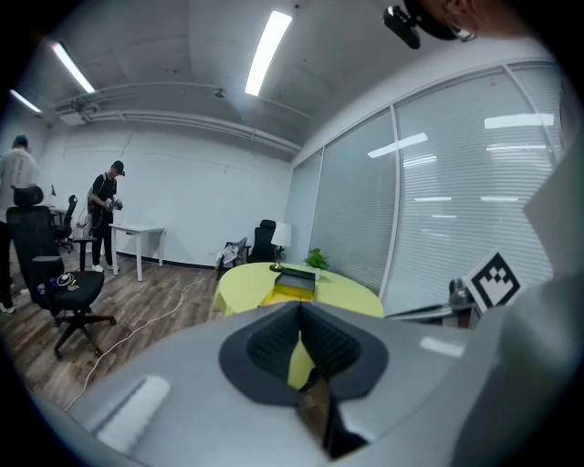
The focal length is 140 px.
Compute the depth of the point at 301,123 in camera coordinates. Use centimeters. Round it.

About 239 centimeters.

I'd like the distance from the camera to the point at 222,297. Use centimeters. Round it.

The camera is 54 centimeters from the point at 222,297.

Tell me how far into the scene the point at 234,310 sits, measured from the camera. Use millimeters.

About 459 millimeters.

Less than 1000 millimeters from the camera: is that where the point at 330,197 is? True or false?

False

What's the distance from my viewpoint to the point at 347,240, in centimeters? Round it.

The point at 347,240 sits about 127 centimeters away.

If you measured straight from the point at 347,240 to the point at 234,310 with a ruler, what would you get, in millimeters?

About 1116 millimeters.

